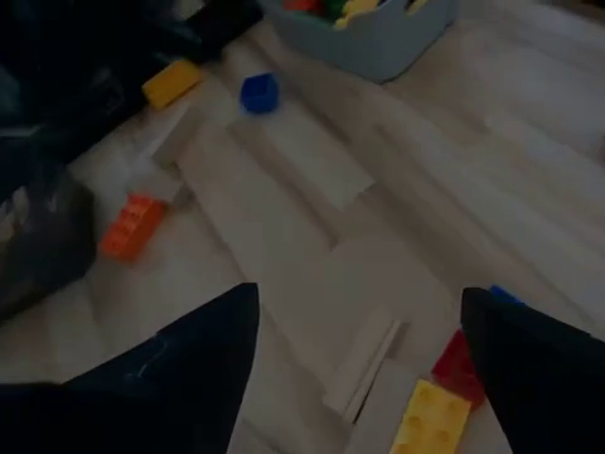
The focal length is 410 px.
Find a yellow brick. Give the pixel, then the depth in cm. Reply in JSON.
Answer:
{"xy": [431, 418], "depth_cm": 22.7}

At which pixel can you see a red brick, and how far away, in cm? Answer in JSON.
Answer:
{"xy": [459, 366], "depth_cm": 23.3}

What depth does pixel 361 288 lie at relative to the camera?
0.301 m

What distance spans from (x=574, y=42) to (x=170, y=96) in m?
0.422

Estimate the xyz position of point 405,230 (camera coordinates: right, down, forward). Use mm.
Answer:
(79, 2, 311)

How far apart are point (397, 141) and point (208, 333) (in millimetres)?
310

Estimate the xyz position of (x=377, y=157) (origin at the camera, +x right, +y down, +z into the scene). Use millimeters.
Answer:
(66, -61, 354)

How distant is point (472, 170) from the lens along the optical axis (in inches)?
12.38

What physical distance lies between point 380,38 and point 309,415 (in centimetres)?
30.8

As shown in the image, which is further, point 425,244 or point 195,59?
point 195,59

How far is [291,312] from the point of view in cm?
31.3

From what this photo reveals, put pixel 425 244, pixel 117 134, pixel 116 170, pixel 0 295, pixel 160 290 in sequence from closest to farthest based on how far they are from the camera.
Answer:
pixel 425 244, pixel 160 290, pixel 0 295, pixel 116 170, pixel 117 134

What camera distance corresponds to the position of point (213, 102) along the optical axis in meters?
0.476

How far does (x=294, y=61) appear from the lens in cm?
46.0

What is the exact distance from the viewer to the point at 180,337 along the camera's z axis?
7.4cm

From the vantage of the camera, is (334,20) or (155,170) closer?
(334,20)

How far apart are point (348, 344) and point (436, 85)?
0.246 metres

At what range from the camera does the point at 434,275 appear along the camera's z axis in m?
0.286

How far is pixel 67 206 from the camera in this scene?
16.36 inches
